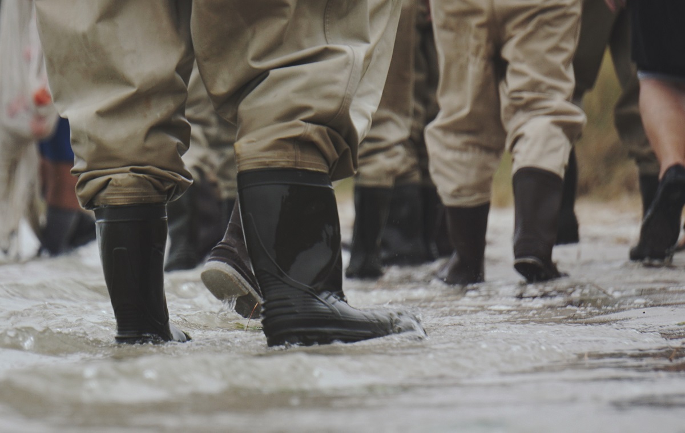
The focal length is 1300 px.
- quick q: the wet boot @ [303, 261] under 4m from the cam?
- Yes.
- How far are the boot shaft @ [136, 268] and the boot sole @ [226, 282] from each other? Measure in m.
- 0.33m.
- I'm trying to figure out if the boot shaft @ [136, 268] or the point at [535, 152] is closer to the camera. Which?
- The boot shaft @ [136, 268].
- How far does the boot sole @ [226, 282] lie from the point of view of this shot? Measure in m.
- 2.70m.
